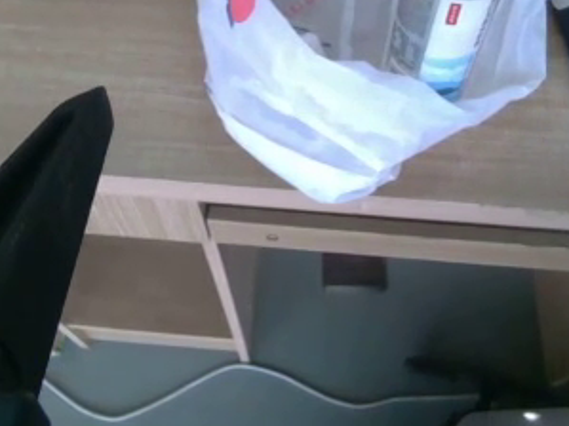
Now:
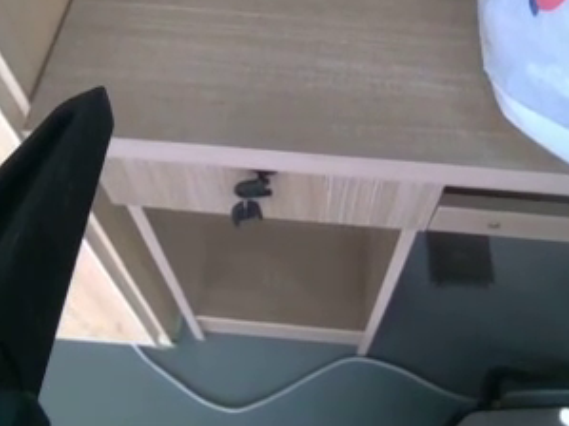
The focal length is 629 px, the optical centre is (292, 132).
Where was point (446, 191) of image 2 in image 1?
[206, 205]
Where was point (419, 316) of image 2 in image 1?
[306, 322]
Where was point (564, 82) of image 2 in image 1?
[264, 95]
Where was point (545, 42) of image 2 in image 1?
[243, 54]
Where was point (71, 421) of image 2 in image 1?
out of view
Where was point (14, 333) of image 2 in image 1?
on the gripper
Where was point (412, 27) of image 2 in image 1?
[169, 37]
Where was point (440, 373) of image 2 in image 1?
[323, 380]
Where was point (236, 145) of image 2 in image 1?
out of view
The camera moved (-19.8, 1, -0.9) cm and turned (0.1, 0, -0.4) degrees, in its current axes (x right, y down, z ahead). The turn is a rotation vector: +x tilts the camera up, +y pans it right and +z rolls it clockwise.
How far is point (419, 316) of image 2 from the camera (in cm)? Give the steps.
Match in image 1: (306, 322)
Lens distortion: small
Without the rotation = (306, 322) rotated by (-0.1, 0, 0.4) degrees = (305, 323)
Shift in x = 305 - 419 = -114 px
Pixels from centre = 305 - 292 = 13 px
Depth = (focal length × move right - pixels from centre × move ahead) / shift = (629 × (-19.8) - 13 × (-0.9)) / (-114) = (-12454.2 - (-11.7)) / (-114) = -12442.5 / (-114) = 109.1 cm
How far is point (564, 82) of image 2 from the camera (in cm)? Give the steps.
Match in image 1: (264, 95)
Lens distortion: small
Without the rotation = (264, 95) rotated by (-0.1, 0, 0.4) degrees = (264, 96)
Shift in x = 264 - 564 = -300 px
Pixels from centre = 264 - 292 = -28 px
Depth = (focal length × move right - pixels from centre × move ahead) / shift = (629 × (-19.8) - (-28) × (-0.9)) / (-300) = (-12454.2 - 25.2) / (-300) = -12479.4 / (-300) = 41.6 cm
